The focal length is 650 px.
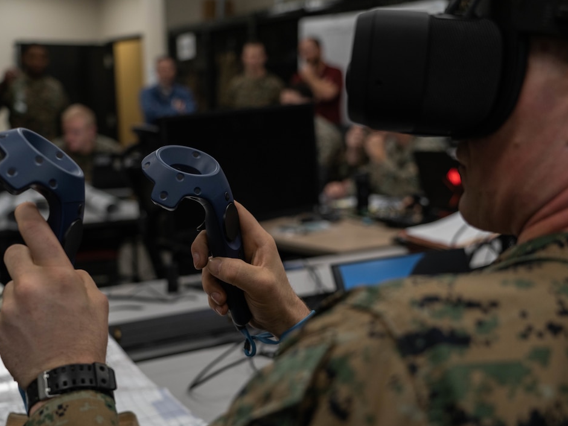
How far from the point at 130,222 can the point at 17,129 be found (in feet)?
8.41

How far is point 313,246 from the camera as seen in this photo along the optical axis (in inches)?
90.4

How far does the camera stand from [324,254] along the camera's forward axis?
2.30 metres

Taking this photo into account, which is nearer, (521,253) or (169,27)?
(521,253)

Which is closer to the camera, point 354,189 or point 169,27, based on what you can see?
point 354,189

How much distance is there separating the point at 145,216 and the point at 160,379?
1081mm

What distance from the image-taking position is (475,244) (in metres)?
1.75

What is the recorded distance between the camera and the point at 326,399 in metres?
0.38

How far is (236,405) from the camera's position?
0.41 meters

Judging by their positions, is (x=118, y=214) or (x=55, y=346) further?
(x=118, y=214)

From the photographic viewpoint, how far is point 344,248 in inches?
87.2

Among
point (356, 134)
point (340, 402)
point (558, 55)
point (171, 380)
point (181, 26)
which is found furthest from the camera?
point (181, 26)

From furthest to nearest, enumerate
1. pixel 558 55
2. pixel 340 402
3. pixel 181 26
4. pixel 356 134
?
pixel 181 26 > pixel 356 134 > pixel 558 55 > pixel 340 402

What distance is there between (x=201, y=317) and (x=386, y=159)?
213 cm

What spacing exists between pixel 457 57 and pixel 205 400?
780 millimetres

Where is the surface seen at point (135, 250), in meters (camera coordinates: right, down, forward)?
(-0.86, 0.21, 3.73)

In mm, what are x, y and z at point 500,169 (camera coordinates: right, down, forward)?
(167, -33, 499)

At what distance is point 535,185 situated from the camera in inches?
19.2

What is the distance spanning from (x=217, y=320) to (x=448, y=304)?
103 centimetres

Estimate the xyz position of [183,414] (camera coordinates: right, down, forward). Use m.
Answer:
(-0.15, 0.30, 0.95)

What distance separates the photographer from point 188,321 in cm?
137

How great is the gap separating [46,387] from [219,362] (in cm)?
74

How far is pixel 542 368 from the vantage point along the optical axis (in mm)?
391
